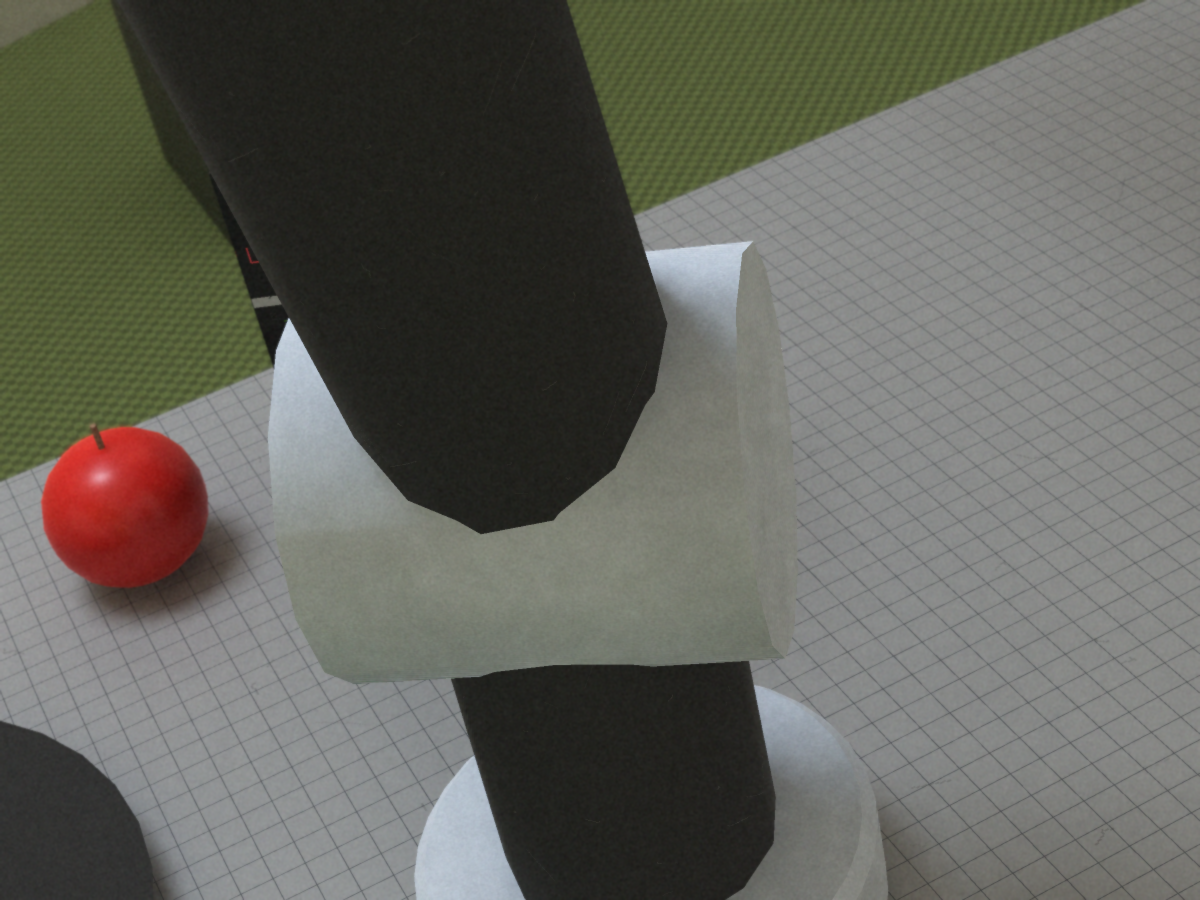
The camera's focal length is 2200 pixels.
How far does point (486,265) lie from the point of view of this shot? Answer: Somewhere near 43.2 cm.
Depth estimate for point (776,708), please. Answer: Approximately 65.9 cm.
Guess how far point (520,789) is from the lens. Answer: About 57.8 cm from the camera.
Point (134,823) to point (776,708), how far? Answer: approx 20.8 cm
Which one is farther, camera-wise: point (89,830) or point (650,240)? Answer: Point (650,240) is further.
